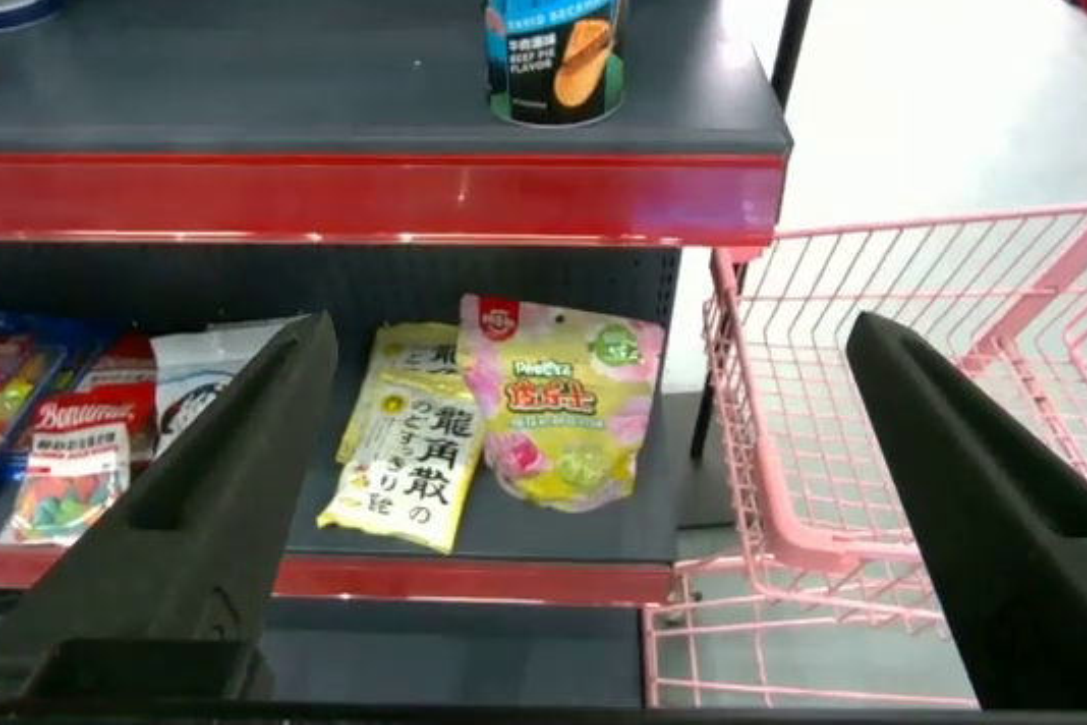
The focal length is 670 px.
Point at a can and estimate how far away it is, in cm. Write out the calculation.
Pixel: (554, 60)
Edges: (487, 59), (621, 59)
Apparent size = 621 - 487 = 134 px
Actual size: about 6.0 cm
Depth = focal length * actual size / apparent size = 670 * 6.0 / 134 = 30.0 cm
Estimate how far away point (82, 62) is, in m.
0.372
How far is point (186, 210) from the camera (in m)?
0.316
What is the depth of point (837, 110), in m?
2.215
